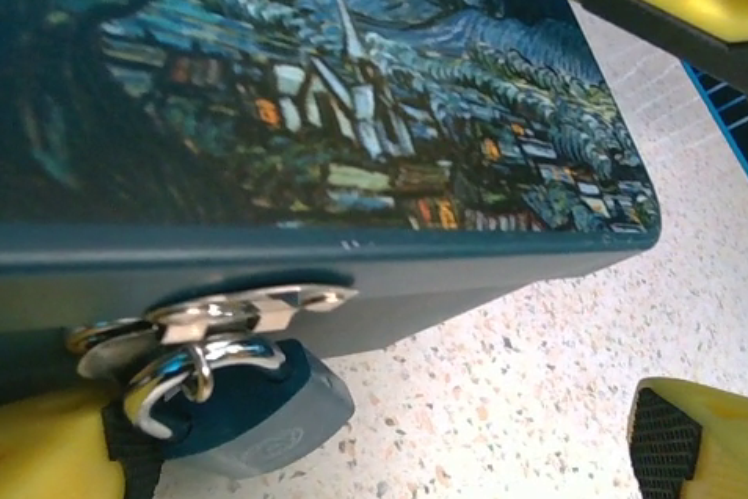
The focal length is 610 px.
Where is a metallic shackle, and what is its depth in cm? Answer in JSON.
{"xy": [188, 366], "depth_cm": 7.0}
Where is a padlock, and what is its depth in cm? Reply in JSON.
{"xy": [262, 419], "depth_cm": 8.6}
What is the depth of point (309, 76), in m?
0.065
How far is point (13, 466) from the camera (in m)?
0.065
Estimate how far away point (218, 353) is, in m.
0.072
